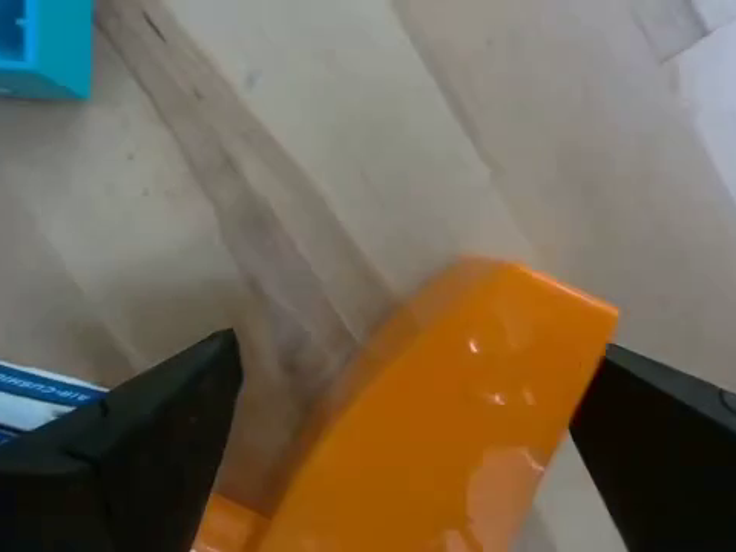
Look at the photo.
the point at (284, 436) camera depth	123 millimetres
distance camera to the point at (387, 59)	115 millimetres
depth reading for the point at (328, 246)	119 millimetres
